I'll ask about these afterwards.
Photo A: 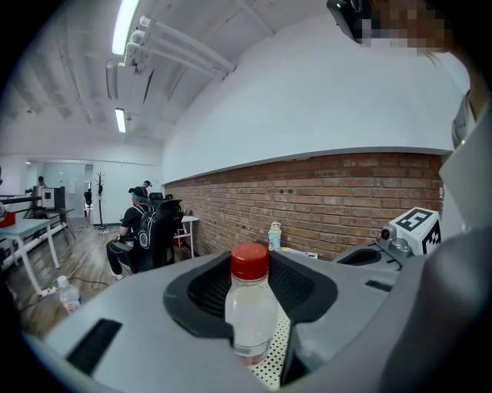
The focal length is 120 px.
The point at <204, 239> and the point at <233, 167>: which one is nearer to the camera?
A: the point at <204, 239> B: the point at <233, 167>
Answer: B
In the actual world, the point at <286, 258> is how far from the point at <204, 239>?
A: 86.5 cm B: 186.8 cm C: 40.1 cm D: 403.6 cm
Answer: B
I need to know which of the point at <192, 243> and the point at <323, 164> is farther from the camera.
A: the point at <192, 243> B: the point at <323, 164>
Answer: A
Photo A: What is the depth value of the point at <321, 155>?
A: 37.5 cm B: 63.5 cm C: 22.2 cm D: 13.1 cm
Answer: B
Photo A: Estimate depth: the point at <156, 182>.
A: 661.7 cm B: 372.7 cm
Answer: B
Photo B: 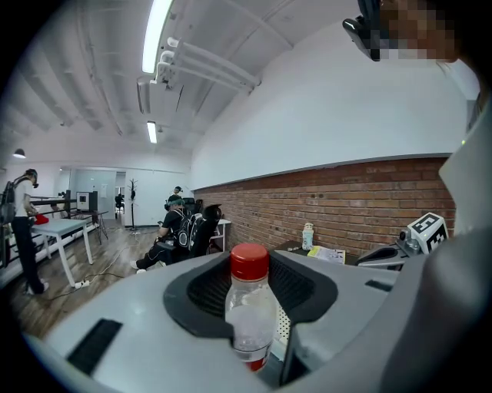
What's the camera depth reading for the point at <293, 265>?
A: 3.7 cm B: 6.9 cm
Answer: B
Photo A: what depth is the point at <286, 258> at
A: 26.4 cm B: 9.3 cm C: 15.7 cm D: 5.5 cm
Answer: B
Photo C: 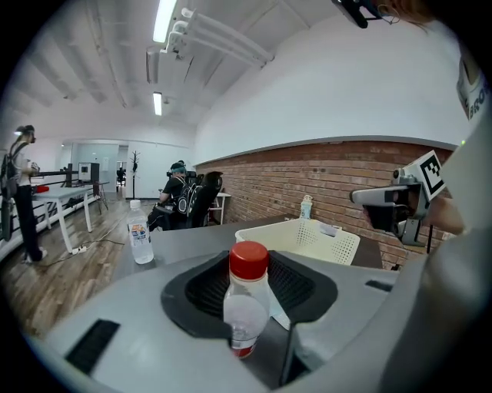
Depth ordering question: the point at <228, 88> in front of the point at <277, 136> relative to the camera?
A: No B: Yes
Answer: A
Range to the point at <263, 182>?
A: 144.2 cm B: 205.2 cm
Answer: A
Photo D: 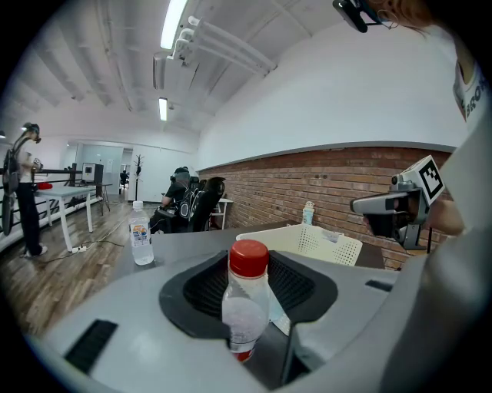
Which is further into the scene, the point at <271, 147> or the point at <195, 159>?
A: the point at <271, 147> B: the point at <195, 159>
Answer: B
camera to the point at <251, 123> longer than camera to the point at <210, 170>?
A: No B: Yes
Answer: A
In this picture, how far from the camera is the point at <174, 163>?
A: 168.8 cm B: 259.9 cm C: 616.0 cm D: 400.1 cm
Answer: D
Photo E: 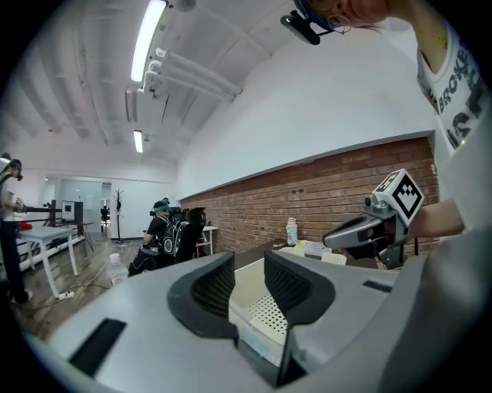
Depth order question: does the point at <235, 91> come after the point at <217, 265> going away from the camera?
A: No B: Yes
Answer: B
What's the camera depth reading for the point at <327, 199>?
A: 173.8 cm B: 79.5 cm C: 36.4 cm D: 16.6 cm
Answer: B
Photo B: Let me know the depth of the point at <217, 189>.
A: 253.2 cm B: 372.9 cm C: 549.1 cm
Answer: A
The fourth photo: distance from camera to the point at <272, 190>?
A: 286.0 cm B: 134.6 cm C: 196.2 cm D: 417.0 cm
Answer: B
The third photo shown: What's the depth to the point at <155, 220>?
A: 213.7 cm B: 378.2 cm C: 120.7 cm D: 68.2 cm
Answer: C
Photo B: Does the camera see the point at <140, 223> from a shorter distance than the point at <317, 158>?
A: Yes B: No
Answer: B
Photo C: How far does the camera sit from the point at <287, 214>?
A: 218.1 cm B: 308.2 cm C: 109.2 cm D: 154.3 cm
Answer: C
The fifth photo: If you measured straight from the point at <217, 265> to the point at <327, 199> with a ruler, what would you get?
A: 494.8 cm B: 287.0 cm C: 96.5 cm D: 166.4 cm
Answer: C
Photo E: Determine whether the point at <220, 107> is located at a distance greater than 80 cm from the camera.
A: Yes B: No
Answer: A
